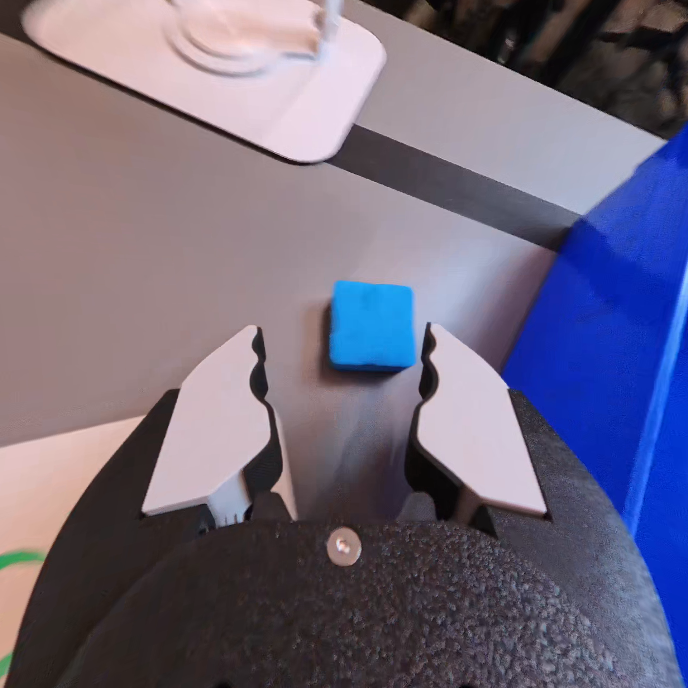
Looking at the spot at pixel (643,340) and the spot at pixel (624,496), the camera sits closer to the spot at pixel (624,496).
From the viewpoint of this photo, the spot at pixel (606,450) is 88 millimeters away.
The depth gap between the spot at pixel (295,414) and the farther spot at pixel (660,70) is 1517 millimeters.
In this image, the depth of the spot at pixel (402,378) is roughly 181 millimeters.
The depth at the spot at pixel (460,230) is 221 millimeters.
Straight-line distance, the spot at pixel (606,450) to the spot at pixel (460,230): 179 millimeters.
